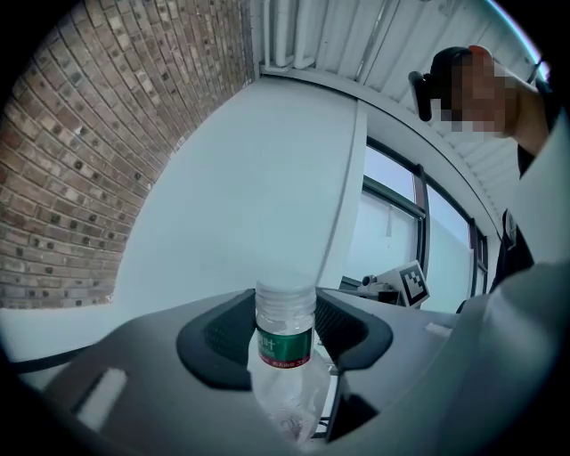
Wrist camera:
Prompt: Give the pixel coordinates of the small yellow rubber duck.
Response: I don't see any small yellow rubber duck in this image.

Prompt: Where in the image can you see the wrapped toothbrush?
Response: I can't see the wrapped toothbrush here.

